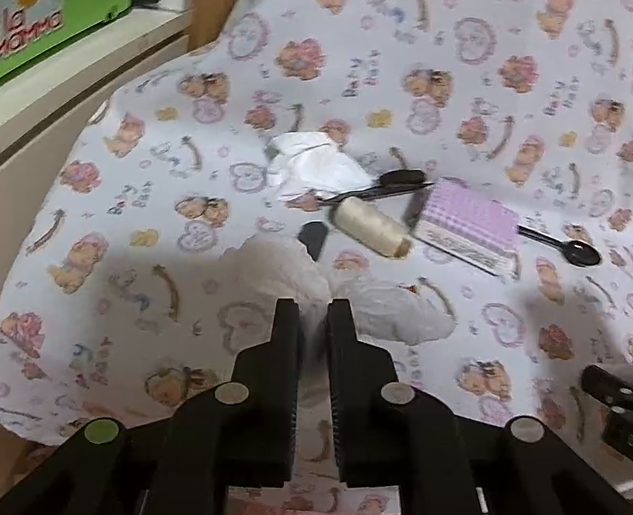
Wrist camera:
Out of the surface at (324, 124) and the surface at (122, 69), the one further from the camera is the surface at (122, 69).
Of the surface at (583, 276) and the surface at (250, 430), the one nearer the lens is the surface at (250, 430).
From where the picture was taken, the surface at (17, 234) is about 335 mm away.
